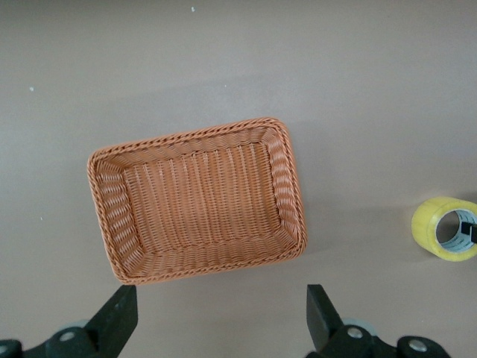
(1) Which way must you shift to be aligned with the basket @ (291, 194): left or right?
Solution: Right.
(2) Looking through the gripper camera, what's the vertical distance between the gripper's aim line and the basket?
Solution: Up 0.013 meters.
(3) Given the gripper's current pointing direction, how far ahead of the fingertips is the basket?
Solution: 0.326 meters.
